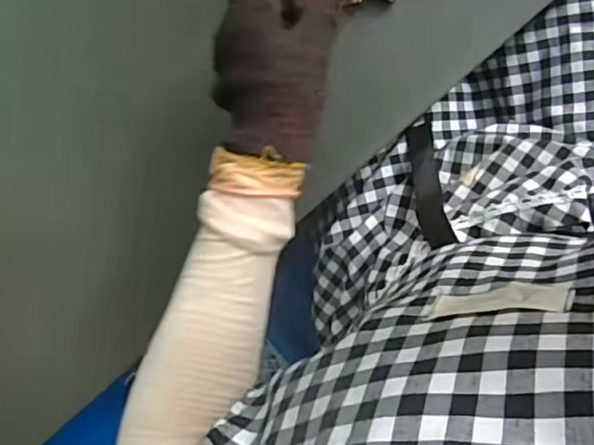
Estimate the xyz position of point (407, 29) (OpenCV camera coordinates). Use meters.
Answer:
(0.094, -0.164, 0.465)

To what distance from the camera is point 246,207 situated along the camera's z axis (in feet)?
1.26

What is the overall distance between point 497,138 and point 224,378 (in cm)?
29.1

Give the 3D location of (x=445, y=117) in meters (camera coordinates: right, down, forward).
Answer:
(0.149, -0.105, 0.548)

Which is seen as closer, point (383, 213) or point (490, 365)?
point (490, 365)

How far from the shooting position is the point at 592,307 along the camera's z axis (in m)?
0.23

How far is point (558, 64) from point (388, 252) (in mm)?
235

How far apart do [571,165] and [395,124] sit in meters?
0.16

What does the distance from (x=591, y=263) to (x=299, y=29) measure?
0.799 feet

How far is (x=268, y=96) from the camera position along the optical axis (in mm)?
380

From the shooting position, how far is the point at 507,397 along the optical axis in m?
0.20

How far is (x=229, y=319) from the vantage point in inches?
15.49

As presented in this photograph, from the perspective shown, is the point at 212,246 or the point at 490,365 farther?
the point at 212,246

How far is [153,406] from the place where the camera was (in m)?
0.38

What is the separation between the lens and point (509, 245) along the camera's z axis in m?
0.33

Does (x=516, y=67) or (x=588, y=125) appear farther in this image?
(x=516, y=67)

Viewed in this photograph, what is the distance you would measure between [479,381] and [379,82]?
326 millimetres

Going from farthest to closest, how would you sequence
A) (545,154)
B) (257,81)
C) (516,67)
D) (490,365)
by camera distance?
(516,67), (545,154), (257,81), (490,365)

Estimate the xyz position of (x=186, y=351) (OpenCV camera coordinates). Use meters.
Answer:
(-0.067, 0.080, 0.388)

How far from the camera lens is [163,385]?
386 mm

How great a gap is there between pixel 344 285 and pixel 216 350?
0.552 ft

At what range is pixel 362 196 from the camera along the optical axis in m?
0.54

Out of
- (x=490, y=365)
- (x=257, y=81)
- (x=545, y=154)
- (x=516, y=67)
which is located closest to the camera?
(x=490, y=365)
